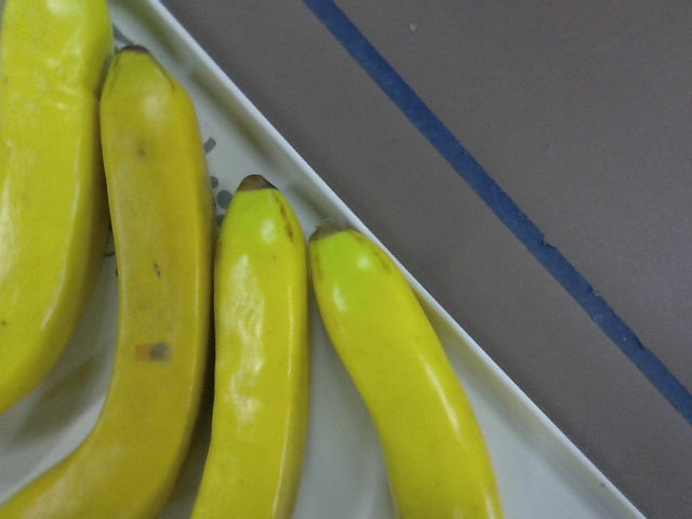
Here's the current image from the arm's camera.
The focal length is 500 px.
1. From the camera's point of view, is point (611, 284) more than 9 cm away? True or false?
True
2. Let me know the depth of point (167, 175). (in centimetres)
16.8 cm
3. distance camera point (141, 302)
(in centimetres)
16.8 cm
